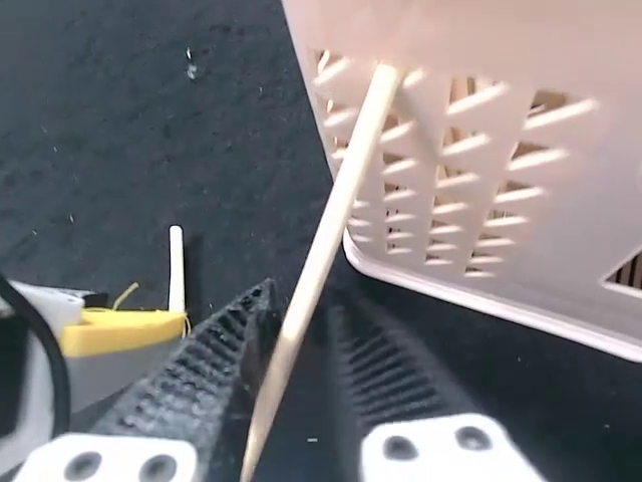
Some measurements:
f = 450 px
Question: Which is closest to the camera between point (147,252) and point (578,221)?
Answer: point (578,221)

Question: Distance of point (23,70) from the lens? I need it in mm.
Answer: ~328 mm

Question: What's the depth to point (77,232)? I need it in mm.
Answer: ~259 mm

